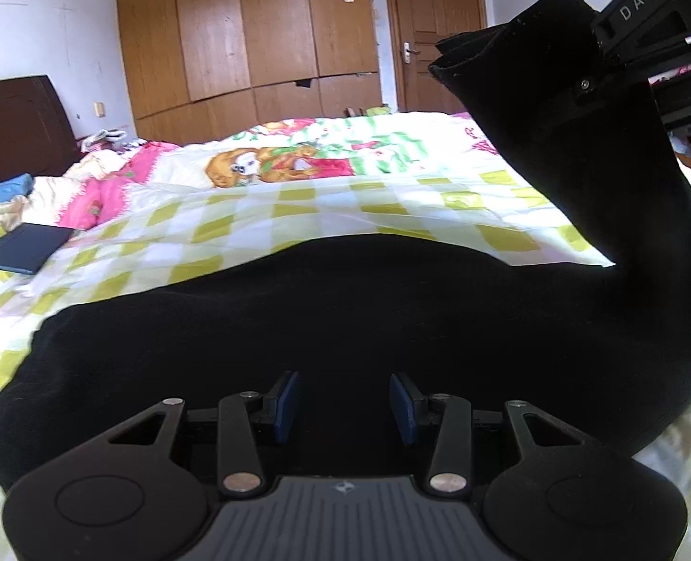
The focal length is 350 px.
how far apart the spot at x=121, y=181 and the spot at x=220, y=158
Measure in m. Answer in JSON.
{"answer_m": 0.251}
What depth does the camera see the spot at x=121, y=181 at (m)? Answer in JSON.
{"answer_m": 0.687}
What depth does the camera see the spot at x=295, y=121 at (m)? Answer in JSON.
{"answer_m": 1.056}
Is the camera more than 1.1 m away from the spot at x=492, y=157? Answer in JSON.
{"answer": false}
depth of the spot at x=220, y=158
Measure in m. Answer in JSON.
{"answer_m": 0.756}
